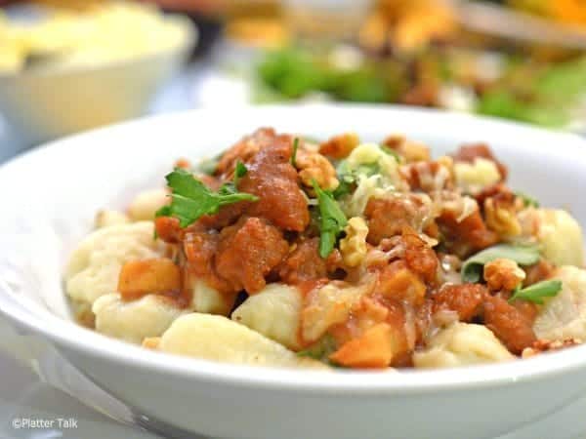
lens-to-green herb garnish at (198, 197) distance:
0.36 m.
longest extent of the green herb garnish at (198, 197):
0.03 m.
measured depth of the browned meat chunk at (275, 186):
0.36 m.
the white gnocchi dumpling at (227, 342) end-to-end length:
0.04 m.
